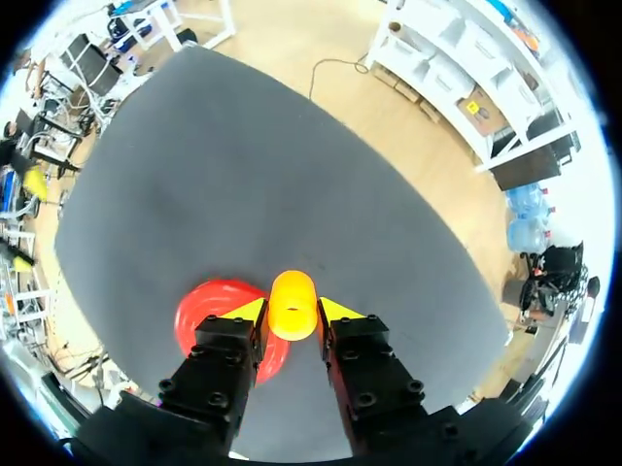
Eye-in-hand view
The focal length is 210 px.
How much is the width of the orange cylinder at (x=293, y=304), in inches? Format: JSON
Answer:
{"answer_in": 1.0}
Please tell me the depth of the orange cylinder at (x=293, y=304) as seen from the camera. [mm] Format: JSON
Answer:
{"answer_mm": 103}
